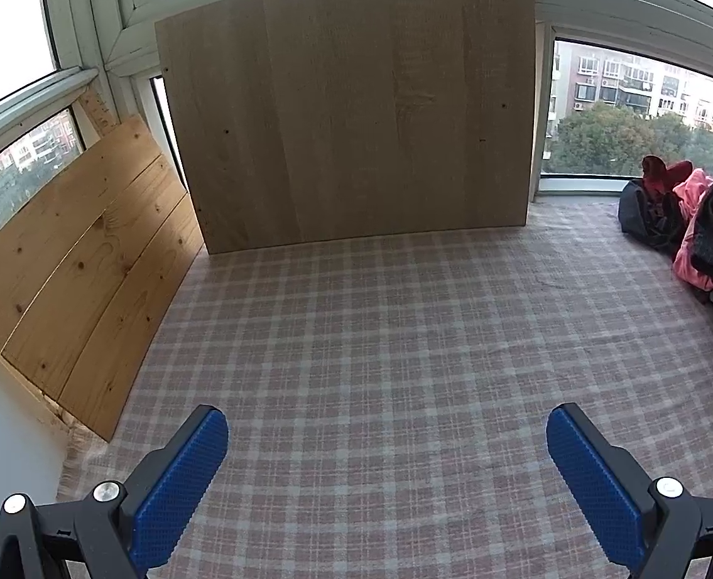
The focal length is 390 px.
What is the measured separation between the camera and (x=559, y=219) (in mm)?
615

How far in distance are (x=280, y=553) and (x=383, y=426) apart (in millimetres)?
172

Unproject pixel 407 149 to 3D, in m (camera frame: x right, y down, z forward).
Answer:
(0.072, -0.207, 0.542)

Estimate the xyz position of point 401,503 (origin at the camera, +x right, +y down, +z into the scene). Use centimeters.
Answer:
(4.0, 20.2, 32.5)

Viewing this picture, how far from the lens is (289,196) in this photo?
58.9 centimetres

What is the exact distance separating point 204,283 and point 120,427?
0.271 metres

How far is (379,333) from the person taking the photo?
1.583 ft

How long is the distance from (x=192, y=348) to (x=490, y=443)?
40.1 cm

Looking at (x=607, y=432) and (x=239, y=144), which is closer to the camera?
(x=607, y=432)

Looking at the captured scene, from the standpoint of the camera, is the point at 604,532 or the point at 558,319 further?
the point at 558,319

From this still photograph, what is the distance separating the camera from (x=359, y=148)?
54.3 cm

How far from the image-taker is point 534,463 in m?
0.329

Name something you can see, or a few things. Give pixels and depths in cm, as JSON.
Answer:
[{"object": "checked cloth", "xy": [393, 344], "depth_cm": 46.8}]

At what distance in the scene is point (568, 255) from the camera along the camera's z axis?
1.783ft

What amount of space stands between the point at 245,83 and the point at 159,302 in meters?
0.351

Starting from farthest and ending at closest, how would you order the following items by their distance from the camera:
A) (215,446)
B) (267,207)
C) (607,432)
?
1. (267,207)
2. (607,432)
3. (215,446)

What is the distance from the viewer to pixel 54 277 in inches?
14.19

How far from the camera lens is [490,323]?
1.542ft
